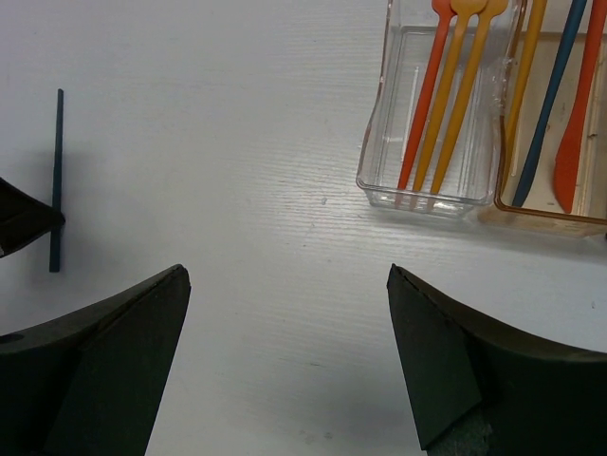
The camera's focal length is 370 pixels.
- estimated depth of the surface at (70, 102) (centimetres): 37.6
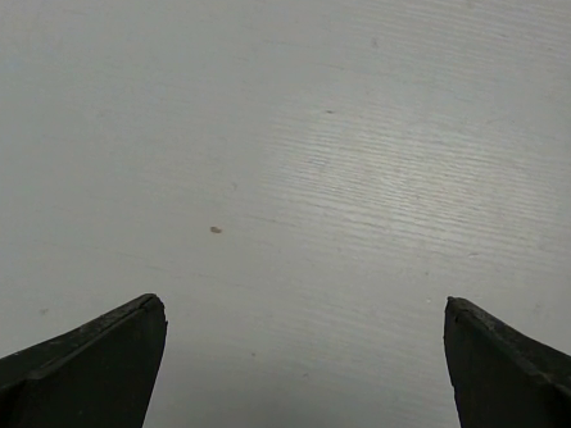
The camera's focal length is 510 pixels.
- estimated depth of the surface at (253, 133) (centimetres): 32.2
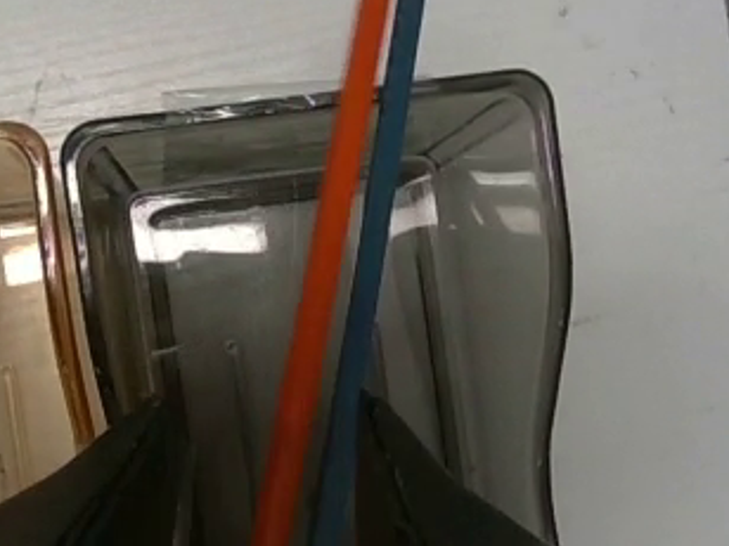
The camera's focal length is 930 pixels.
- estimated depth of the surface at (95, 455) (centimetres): 11.2
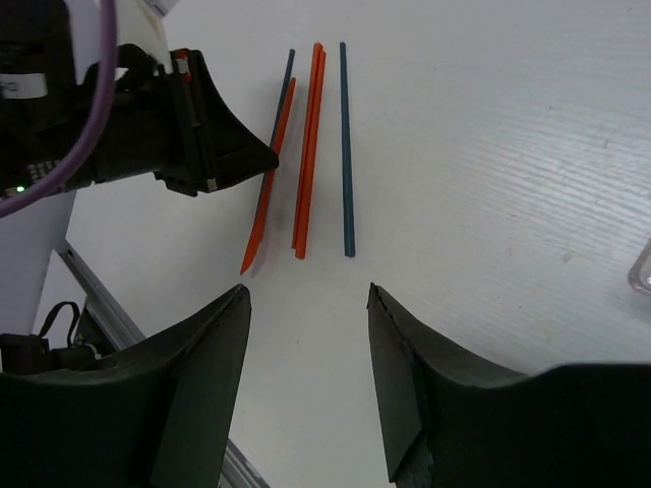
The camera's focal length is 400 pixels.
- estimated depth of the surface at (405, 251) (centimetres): 29.5
